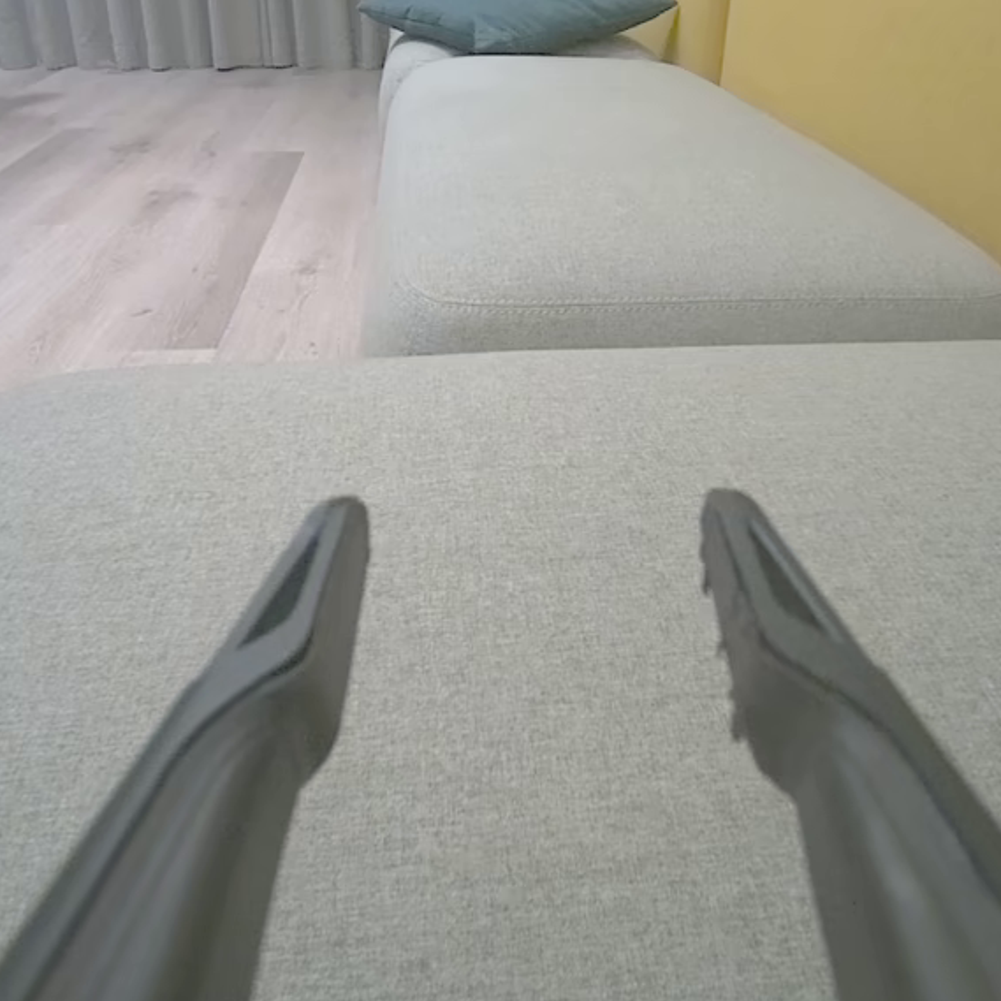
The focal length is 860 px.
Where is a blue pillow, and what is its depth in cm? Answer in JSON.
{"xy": [533, 6], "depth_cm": 161.5}
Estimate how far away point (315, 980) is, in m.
0.20
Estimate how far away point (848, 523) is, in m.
0.34
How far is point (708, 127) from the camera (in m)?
1.04
